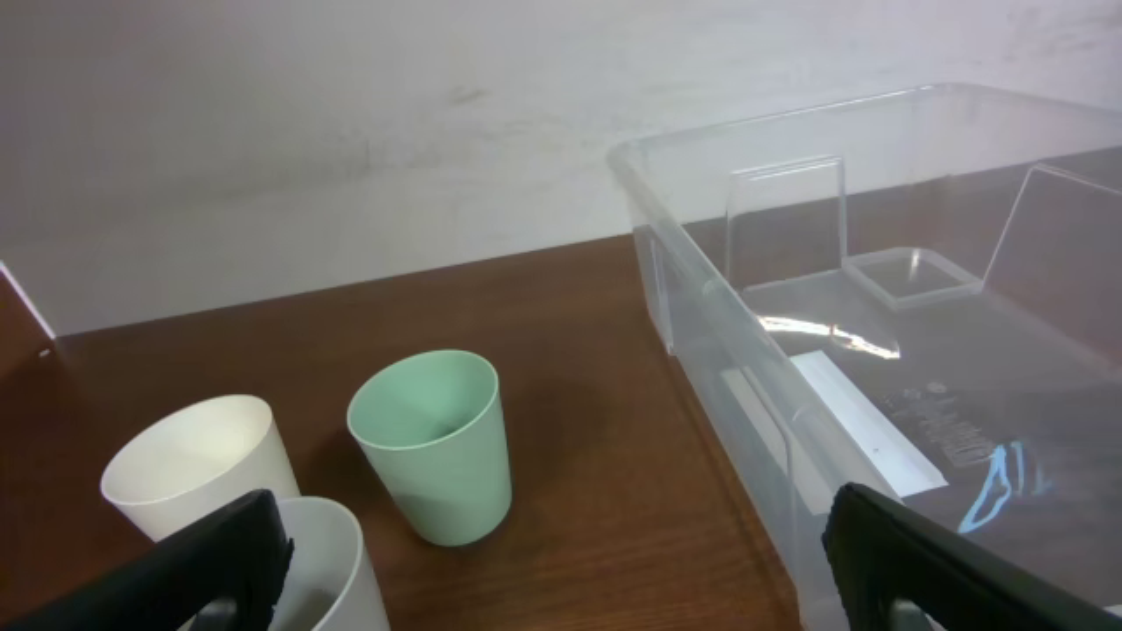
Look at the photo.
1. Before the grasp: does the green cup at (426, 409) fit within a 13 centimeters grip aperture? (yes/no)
Yes.
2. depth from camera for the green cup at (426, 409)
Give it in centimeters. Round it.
33 centimeters.
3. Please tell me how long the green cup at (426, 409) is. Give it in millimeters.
103 millimeters.
